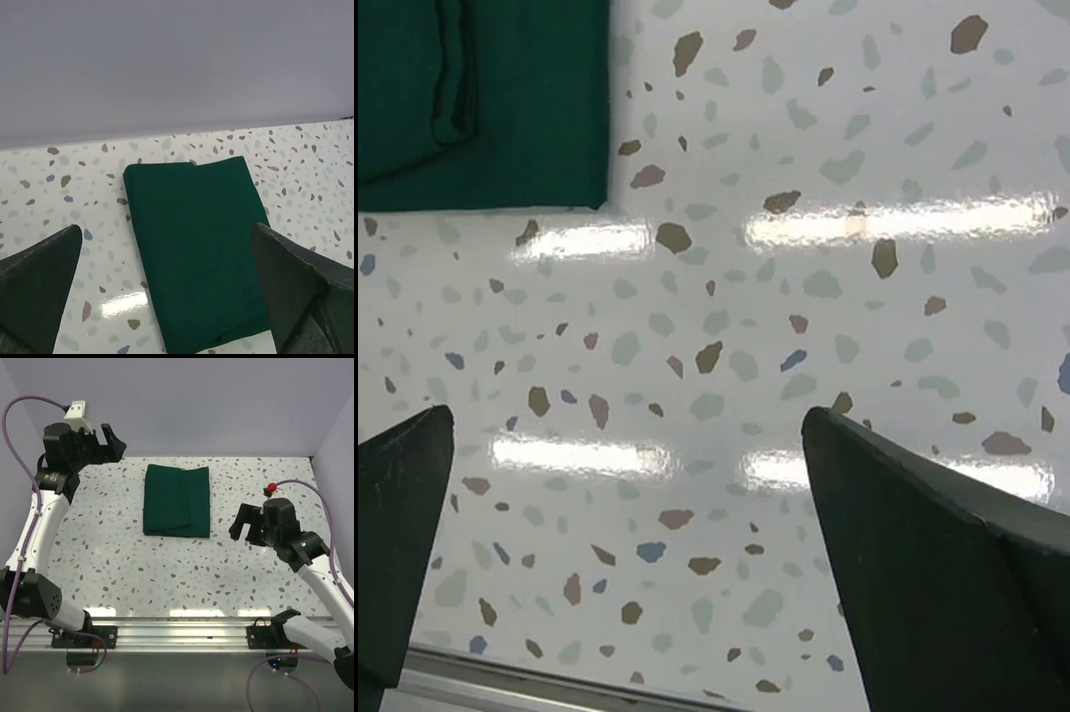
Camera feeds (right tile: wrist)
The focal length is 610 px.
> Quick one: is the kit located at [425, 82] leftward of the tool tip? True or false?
true
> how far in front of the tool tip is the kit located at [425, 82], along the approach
around 27.7 cm
